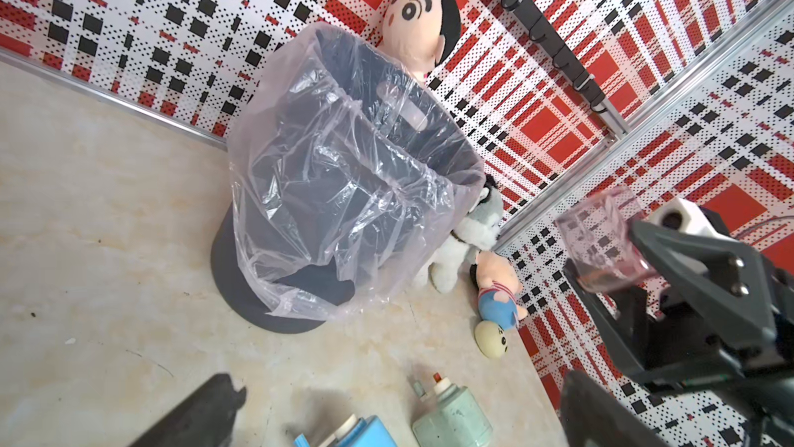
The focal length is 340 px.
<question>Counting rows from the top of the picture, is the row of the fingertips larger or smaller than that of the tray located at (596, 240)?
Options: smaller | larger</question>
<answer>larger</answer>
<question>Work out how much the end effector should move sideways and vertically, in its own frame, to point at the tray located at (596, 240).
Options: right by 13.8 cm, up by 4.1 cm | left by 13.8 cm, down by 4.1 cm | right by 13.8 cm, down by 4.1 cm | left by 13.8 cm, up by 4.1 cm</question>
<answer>right by 13.8 cm, down by 4.1 cm</answer>
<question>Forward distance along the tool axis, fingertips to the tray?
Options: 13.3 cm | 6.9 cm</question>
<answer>13.3 cm</answer>
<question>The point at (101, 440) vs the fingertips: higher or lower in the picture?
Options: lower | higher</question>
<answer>lower</answer>
